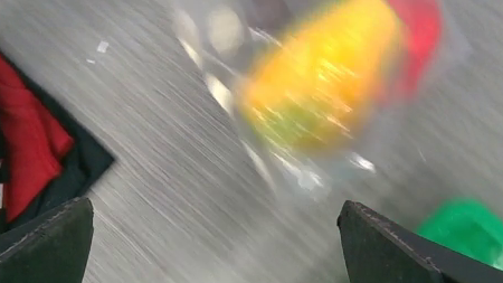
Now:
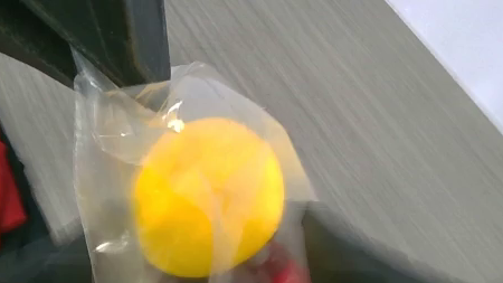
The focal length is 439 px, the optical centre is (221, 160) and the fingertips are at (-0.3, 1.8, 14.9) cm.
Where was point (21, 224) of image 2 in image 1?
[72, 144]
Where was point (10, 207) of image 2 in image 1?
[56, 136]
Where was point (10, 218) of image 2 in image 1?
[60, 143]
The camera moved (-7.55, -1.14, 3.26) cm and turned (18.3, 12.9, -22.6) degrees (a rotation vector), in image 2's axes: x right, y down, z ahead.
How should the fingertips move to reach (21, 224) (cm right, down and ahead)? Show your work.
In image 1: (72, 144)
Lens distortion: small
Without the rotation = (72, 144) rotated by (-18.3, -12.9, 22.6) degrees = (-60, 204)
Disparity in x = -60 - 21 = -81 px
Pixels from centre = -60 - 221 = -281 px
Depth = (focal length * move right - pixels from centre * move ahead) / disparity = (439 * (-7.55) - (-281) * 3.26) / (-81) = (-3314.45 - (-916.06)) / (-81) = -2398.39 / (-81) = 29.6 cm
Right of the camera ~ -13.6 cm
Down from the camera ~ 4.3 cm
Offset = (right, down, depth) - fingertips = (-13.6, 4.3, 29.6) - (-0.3, 1.8, 14.9) = (-13.3, 2.5, 14.7) cm
Would the fingertips close on that exact spot? no
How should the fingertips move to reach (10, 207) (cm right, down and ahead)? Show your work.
In image 1: (56, 136)
Lens distortion: small
Without the rotation = (56, 136) rotated by (-18.3, -12.9, 22.6) degrees = (-73, 189)
Disparity in x = -73 - 10 = -83 px
Pixels from centre = -73 - 221 = -294 px
Depth = (focal length * move right - pixels from centre * move ahead) / disparity = (439 * (-7.55) - (-294) * 3.26) / (-83) = (-3314.45 - (-958.44)) / (-83) = -2356.01 / (-83) = 28.4 cm
Right of the camera = (x - centre x) * depth / focal length = (10 - 221) * 28.4 / 439 = -13.7 cm
Down from the camera = (y - centre y) * depth / focal length = (207 - 160) * 28.4 / 439 = 3.0 cm
Offset = (right, down, depth) - fingertips = (-13.7, 3.0, 28.4) - (-0.3, 1.8, 14.9) = (-13.4, 1.2, 13.5) cm
Would the fingertips close on that exact spot? no
